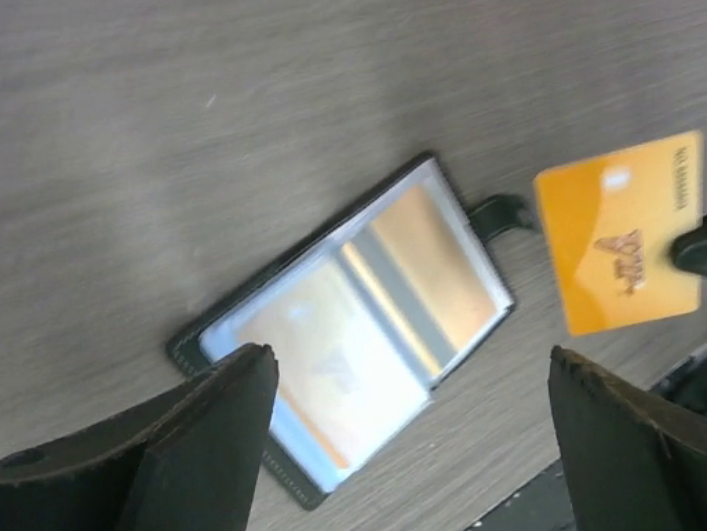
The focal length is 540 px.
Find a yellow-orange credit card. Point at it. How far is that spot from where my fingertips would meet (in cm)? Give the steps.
Where the fingertips would meet: at (410, 357), depth ≈ 14.9 cm
Yellow-orange credit card: at (616, 208), depth ≈ 18.9 cm
Forward = object depth − fingertip depth = 18.9 − 14.9 = 4.0 cm
Right of the fingertips ≈ 7.1 cm
Down from the fingertips ≈ -4.7 cm
Straight-line distance = √(forward² + right² + down²) = √(4.0² + 7.1² + (-4.7)²) = 9.4 cm
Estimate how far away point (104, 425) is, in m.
0.089
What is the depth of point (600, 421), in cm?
10.8
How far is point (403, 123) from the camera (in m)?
0.269
